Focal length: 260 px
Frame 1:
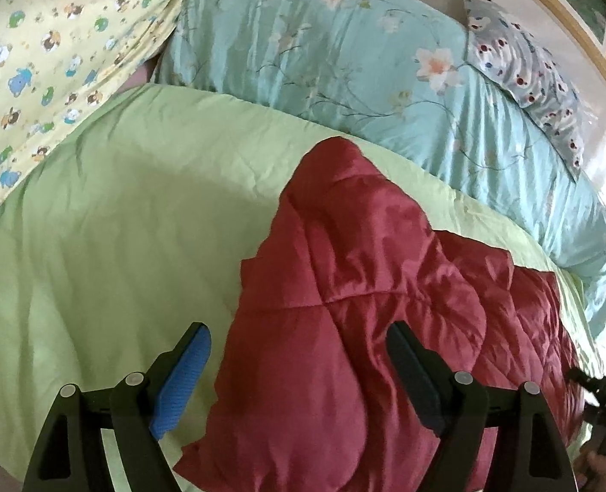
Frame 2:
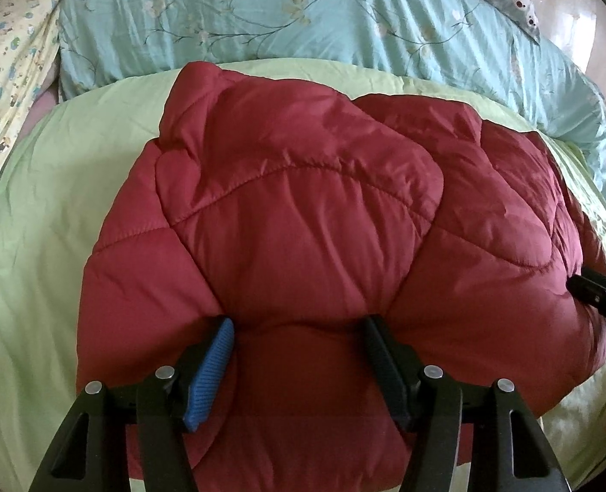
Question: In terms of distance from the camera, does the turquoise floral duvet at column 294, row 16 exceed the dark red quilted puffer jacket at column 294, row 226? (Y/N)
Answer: Y

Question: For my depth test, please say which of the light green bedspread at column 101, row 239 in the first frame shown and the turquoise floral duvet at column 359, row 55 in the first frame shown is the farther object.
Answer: The turquoise floral duvet

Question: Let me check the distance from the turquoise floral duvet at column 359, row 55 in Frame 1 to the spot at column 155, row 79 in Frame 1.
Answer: 19.4 inches

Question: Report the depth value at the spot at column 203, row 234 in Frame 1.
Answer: 11.1 inches

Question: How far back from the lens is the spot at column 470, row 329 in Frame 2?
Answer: 3.9 inches

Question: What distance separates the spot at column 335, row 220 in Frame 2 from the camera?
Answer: 4.7 inches

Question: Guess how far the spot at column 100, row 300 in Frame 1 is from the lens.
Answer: 7.6 inches

